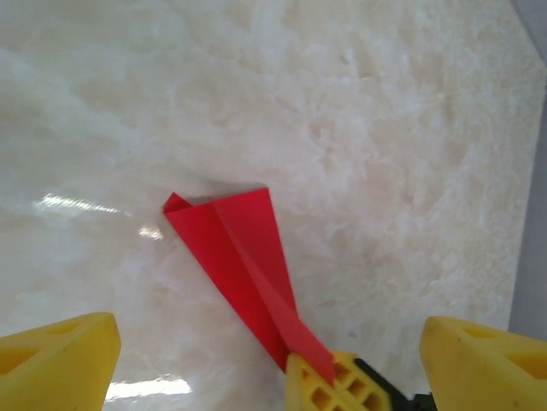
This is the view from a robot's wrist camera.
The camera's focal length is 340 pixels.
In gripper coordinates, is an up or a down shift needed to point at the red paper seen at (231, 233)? down
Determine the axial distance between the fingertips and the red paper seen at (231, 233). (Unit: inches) about 4.8 in
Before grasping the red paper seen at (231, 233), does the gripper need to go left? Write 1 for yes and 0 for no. 1
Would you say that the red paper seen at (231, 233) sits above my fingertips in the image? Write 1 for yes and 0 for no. 1
